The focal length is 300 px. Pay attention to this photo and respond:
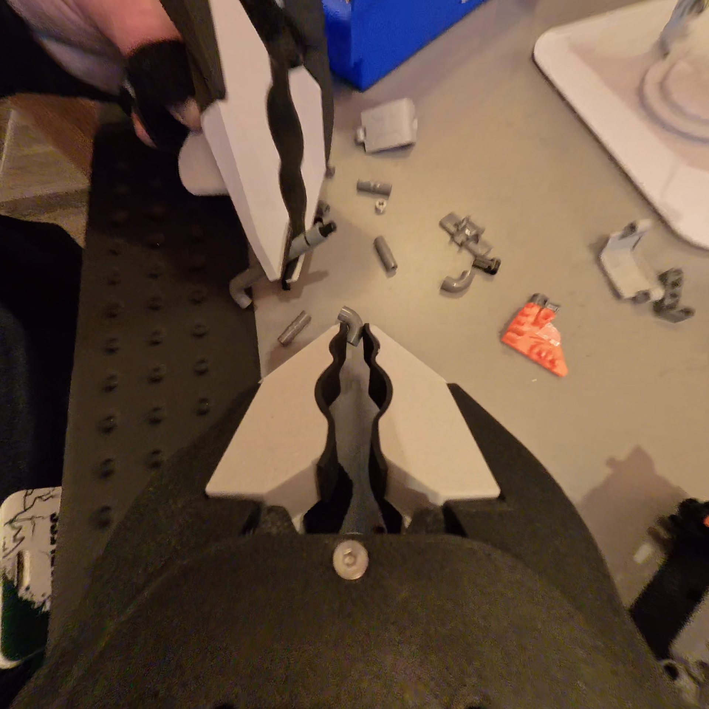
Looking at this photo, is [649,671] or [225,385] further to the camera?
[225,385]

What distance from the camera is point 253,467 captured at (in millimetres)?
68

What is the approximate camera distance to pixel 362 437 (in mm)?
165

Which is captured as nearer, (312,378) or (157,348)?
(312,378)

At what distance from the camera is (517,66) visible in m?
0.243

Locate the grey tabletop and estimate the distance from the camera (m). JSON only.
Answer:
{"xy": [491, 391], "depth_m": 0.169}

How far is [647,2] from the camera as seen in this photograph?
0.252 m

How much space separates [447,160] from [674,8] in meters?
0.248

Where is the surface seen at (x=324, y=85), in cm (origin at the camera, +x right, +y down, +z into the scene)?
(-1.6, -14.1, 15.6)

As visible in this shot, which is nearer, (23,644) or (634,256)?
(23,644)

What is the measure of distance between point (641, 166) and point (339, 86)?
233 millimetres

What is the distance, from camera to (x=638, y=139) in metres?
0.211

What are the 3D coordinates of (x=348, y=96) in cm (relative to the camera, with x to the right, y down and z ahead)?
(-0.5, -21.0, 24.3)

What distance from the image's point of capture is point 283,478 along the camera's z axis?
66mm

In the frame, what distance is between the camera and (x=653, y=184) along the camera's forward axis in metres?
0.200

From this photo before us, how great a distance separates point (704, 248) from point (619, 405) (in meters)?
0.124

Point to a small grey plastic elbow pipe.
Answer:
[352,322]

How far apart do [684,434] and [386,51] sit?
31.8cm

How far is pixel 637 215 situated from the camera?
0.197 metres
